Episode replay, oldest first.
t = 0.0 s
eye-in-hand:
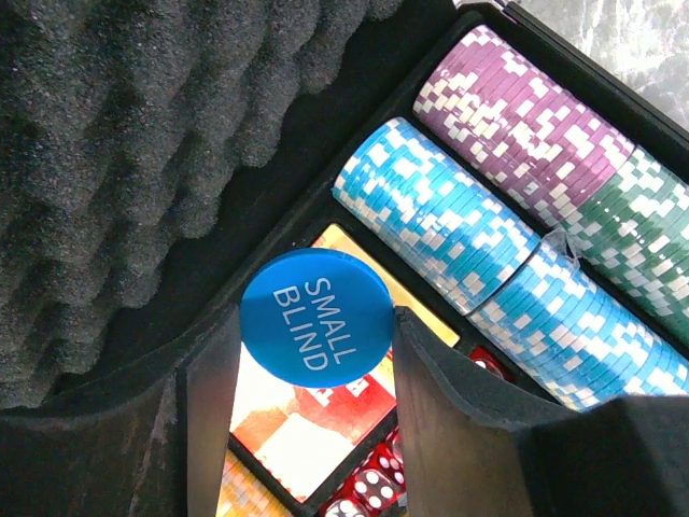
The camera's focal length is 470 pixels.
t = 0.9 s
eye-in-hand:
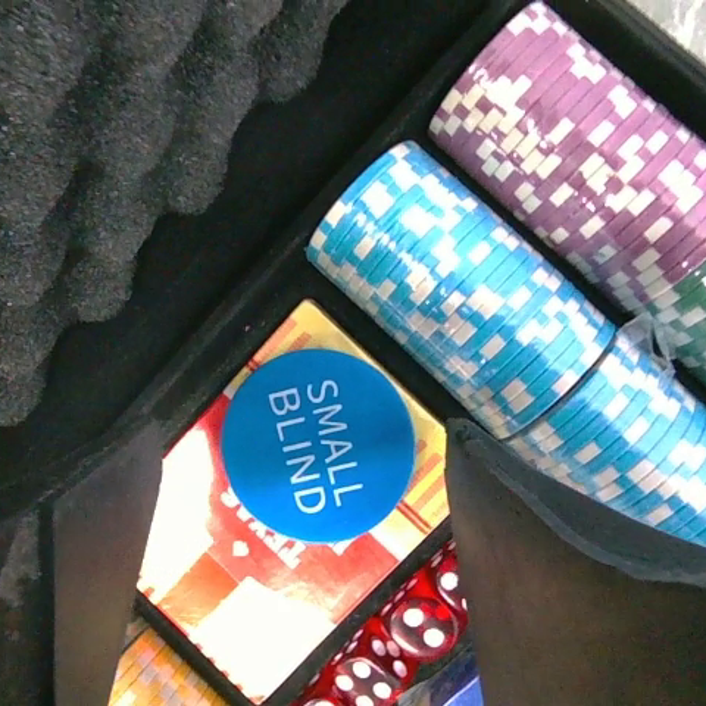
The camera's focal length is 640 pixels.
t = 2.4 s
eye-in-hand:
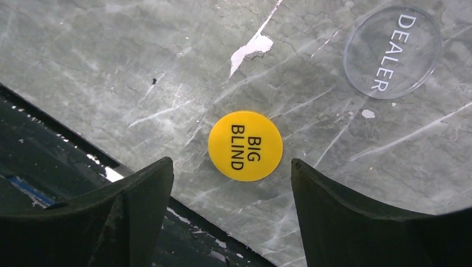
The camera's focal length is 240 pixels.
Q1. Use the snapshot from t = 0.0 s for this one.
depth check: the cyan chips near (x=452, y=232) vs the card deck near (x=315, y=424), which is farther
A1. card deck

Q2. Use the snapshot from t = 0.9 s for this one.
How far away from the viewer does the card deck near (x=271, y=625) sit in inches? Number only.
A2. 6.7

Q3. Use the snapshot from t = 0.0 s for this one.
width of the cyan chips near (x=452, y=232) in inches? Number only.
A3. 1.5

